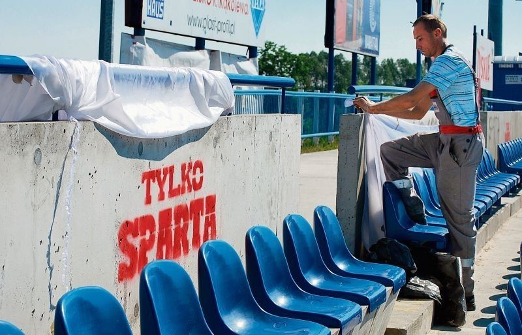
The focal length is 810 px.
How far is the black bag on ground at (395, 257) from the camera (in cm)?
576.6
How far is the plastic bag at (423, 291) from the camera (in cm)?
578.1
